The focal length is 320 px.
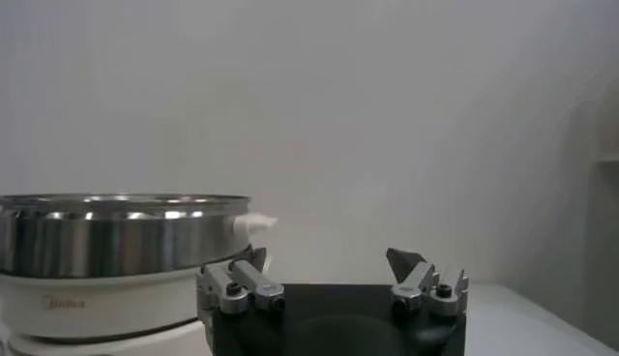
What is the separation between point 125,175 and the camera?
0.756m

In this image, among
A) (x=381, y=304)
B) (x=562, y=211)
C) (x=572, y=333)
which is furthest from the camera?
(x=562, y=211)

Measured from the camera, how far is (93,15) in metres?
0.760

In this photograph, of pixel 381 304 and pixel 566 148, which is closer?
pixel 381 304

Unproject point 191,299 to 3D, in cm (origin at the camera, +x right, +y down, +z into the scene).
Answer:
(-13.0, 12.9, 33.9)

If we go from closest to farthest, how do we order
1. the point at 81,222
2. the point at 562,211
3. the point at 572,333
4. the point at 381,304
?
the point at 381,304 → the point at 81,222 → the point at 572,333 → the point at 562,211

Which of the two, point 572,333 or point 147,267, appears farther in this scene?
point 572,333

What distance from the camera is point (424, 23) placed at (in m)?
0.722

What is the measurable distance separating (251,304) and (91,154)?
807mm

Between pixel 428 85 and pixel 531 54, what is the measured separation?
240 mm

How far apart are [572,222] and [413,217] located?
35.4cm

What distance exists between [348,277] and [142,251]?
514mm

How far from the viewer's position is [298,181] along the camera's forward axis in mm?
729

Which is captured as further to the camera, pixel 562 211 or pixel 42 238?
pixel 562 211

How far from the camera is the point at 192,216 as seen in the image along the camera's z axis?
33.3 cm

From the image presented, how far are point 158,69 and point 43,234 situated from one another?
1.893 ft

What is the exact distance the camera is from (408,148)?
2.370ft

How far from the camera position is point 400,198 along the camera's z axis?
0.722 metres

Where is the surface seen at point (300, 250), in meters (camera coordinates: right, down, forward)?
(-0.030, 0.162, 0.729)

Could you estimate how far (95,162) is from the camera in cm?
76.3

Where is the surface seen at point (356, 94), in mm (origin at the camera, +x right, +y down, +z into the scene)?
(100, -196, 729)

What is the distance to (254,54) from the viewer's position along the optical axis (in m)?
0.744

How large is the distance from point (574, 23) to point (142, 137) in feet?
3.365
